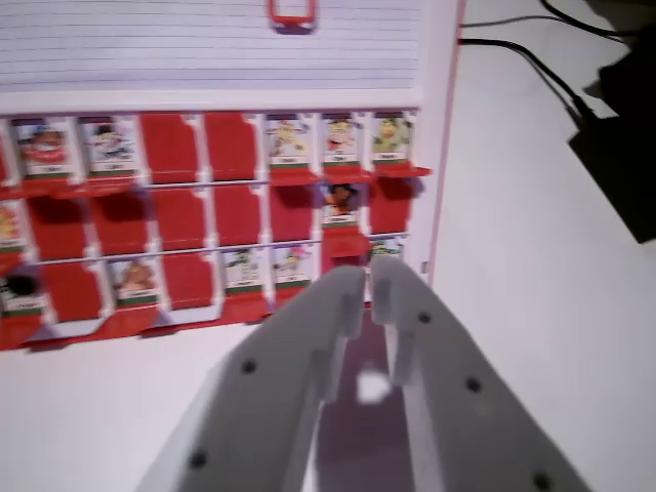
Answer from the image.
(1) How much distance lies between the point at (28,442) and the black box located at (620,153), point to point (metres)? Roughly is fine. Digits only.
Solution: 0.48
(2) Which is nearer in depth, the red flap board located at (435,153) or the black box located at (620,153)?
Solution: red flap board
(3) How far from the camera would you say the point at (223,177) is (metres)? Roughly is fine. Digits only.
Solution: 0.20
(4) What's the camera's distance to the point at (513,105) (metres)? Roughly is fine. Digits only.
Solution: 0.37
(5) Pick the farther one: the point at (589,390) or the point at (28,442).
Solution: point at (589,390)
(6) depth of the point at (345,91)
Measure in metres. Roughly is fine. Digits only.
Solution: 0.20
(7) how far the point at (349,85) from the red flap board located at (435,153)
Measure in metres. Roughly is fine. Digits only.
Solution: 0.07
